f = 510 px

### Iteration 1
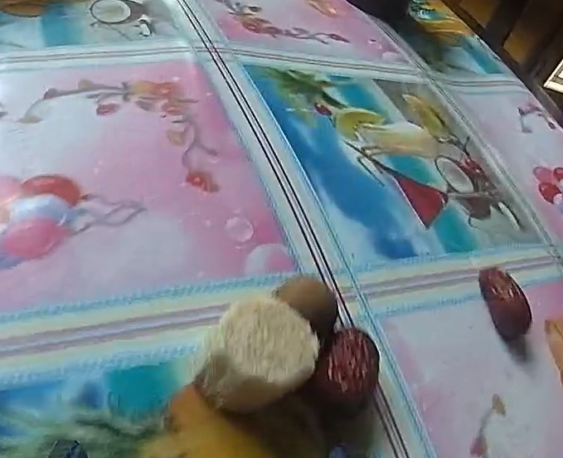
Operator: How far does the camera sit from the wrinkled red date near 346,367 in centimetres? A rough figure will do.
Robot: around 14 centimeters

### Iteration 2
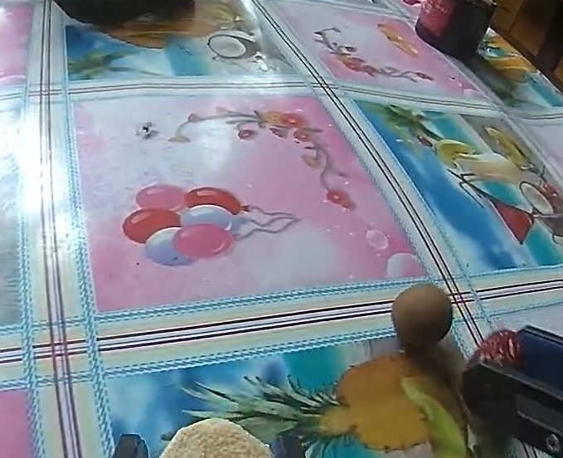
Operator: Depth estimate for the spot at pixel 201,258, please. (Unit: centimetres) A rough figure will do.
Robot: around 18 centimeters
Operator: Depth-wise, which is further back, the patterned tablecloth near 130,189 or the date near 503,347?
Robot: the patterned tablecloth
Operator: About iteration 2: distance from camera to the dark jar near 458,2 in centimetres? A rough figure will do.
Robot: around 37 centimeters
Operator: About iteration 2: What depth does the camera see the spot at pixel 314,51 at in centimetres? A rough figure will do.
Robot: around 33 centimeters
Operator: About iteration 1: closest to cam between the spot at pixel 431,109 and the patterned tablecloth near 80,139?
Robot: the patterned tablecloth near 80,139
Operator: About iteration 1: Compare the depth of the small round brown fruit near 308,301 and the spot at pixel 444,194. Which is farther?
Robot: the spot at pixel 444,194
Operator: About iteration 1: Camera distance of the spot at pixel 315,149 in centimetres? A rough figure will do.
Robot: around 23 centimeters
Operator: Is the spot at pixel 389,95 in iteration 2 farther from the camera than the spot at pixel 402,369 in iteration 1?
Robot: yes
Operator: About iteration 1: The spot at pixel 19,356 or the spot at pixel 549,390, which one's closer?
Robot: the spot at pixel 19,356
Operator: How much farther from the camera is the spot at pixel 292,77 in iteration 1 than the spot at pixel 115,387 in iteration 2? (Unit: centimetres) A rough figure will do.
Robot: 12 centimeters
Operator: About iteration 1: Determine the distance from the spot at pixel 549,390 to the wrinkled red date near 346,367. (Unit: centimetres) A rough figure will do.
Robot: around 11 centimeters
